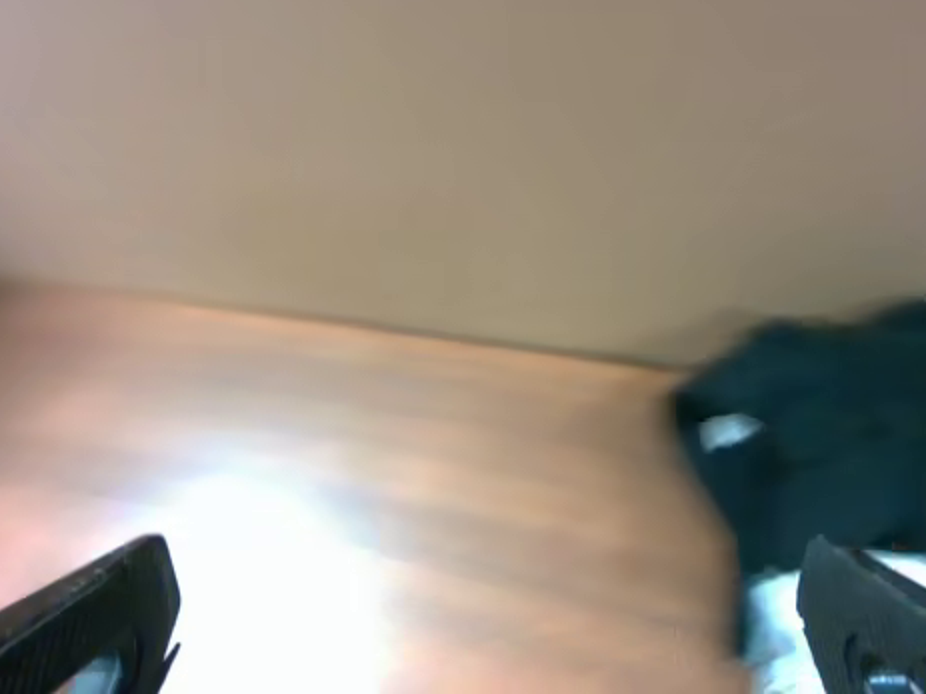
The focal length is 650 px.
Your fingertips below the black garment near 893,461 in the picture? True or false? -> true
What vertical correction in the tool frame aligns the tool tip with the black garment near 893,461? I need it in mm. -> 151 down
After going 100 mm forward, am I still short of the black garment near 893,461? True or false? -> true
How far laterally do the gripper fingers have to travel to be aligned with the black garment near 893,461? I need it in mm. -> 224 to the right
